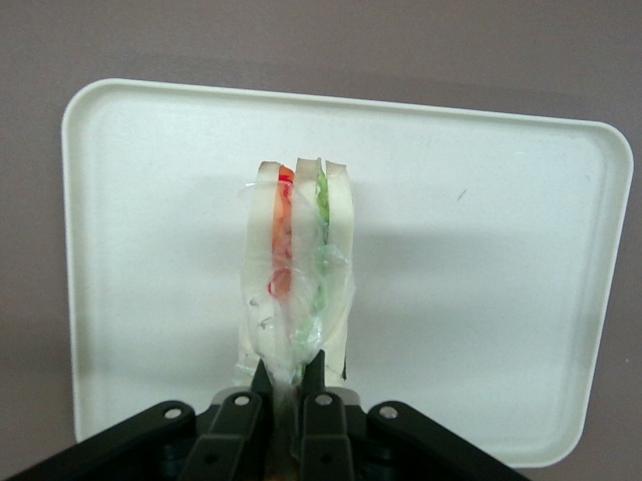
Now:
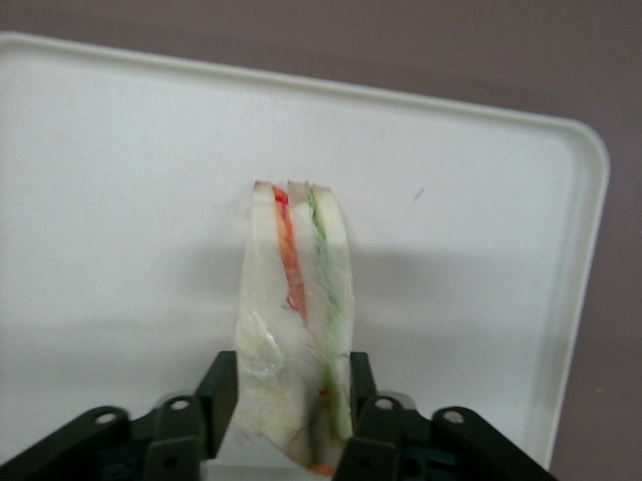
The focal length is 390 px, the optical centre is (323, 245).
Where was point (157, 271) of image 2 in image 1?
[238, 275]
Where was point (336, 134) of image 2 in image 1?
[388, 146]
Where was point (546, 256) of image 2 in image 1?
[576, 244]
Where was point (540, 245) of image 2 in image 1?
[571, 234]
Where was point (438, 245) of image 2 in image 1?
[481, 239]
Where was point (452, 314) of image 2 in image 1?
[494, 299]
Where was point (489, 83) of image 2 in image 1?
[522, 92]
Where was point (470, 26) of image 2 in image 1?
[505, 41]
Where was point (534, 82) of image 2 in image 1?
[563, 88]
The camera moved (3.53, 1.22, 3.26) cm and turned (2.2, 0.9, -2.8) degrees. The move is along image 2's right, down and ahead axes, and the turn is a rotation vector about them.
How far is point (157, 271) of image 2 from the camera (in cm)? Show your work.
Same point in image 1: (238, 275)
Lens distortion: small
Without the rotation = (238, 275) rotated by (-2.2, -0.9, 2.8) degrees = (230, 286)
Shift in x = 230 - 157 = 73 px
Pixels from centre = 230 - 323 = -93 px
Depth = (focal length * move right - pixels from centre * move ahead) / shift = (390 * 3.53 - (-93) * 3.26) / 73 = (1376.7 - (-303.18)) / 73 = 1679.88 / 73 = 23.0 cm
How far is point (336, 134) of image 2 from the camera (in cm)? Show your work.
Same point in image 1: (388, 146)
Lens distortion: small
Without the rotation = (388, 146) rotated by (-2.2, -0.9, 2.8) degrees = (386, 165)
Shift in x = 386 - 336 = 50 px
Pixels from centre = 386 - 323 = 63 px
Depth = (focal length * move right - pixels from centre * move ahead) / shift = (390 * 3.53 - 63 * 3.26) / 50 = (1376.7 - 205.38) / 50 = 1171.32 / 50 = 23.4 cm
